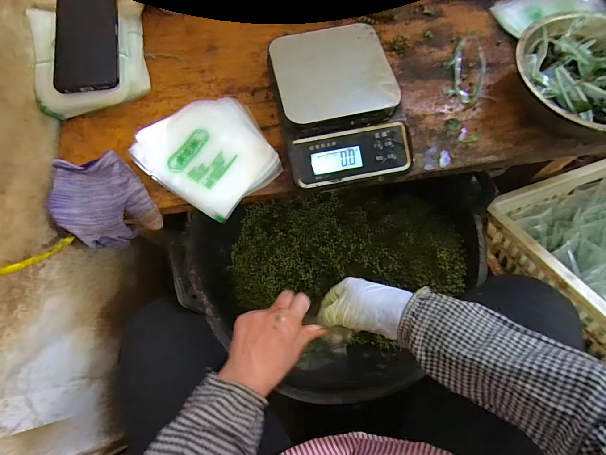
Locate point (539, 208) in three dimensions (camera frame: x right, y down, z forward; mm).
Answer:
(406, -33, 566)

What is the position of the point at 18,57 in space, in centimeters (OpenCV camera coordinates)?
(-35.4, -21.1, 41.0)

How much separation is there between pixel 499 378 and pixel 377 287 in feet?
0.473

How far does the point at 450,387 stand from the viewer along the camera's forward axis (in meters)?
0.327

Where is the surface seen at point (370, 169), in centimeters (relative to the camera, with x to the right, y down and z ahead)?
(8.3, -7.1, 40.5)

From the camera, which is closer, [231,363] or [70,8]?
[231,363]

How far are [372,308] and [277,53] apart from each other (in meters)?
0.336

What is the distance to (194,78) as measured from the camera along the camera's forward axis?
1.588 ft

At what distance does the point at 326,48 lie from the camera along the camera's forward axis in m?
0.427

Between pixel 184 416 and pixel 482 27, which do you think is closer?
pixel 184 416

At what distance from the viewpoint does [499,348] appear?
296 millimetres

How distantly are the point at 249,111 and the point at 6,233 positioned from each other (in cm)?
30.9

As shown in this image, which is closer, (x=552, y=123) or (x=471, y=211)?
(x=552, y=123)

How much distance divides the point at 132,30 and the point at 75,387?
0.495 m

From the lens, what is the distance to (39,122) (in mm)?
427

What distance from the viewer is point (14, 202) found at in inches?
14.48

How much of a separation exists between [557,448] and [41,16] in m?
0.752

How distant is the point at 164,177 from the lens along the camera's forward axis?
1.306 feet

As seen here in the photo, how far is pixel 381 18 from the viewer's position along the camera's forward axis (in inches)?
20.39

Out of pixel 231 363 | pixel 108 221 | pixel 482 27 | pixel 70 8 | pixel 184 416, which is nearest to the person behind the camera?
pixel 184 416

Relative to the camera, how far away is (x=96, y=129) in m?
0.452

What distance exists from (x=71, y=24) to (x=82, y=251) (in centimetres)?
30.3

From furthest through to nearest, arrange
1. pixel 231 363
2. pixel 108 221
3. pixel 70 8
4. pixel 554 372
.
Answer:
pixel 70 8 → pixel 108 221 → pixel 231 363 → pixel 554 372
